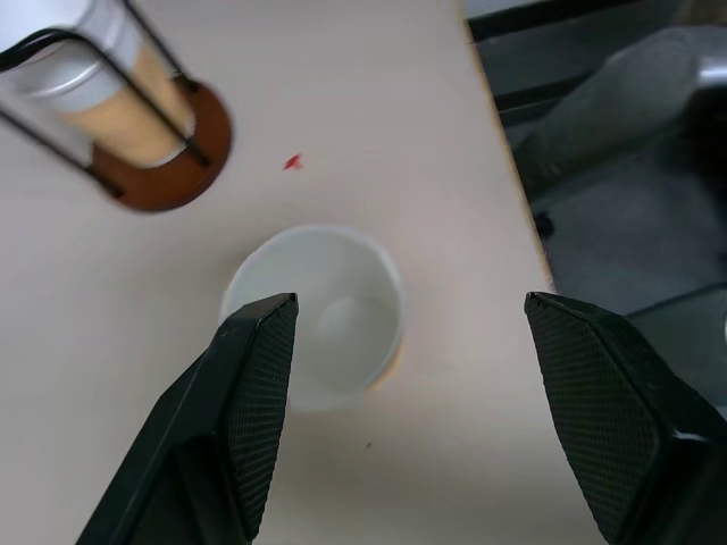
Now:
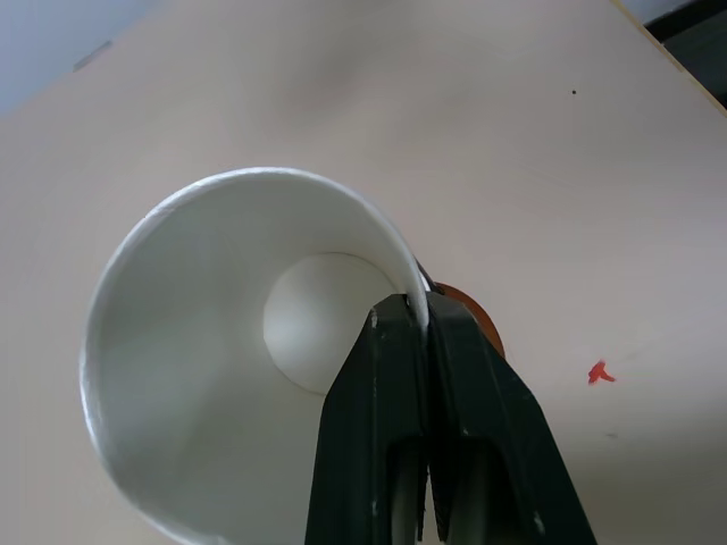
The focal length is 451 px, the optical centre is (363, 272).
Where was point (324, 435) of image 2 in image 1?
on the gripper
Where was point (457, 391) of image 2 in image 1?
on the gripper
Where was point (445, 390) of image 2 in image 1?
on the gripper
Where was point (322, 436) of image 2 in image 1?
on the gripper
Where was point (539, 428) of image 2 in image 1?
on the gripper
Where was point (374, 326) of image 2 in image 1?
on the gripper
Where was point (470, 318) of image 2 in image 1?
on the gripper
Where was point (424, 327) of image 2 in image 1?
on the gripper
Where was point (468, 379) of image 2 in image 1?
on the gripper
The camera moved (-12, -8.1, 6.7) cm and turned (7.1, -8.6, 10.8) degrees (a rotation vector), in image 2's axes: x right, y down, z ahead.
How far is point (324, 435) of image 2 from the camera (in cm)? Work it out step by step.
Same point in image 1: it moves with the camera, so can't triangulate
Depth ≈ 6.2 cm
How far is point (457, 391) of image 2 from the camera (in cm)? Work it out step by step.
Same point in image 1: it moves with the camera, so can't triangulate
Depth ≈ 6.3 cm
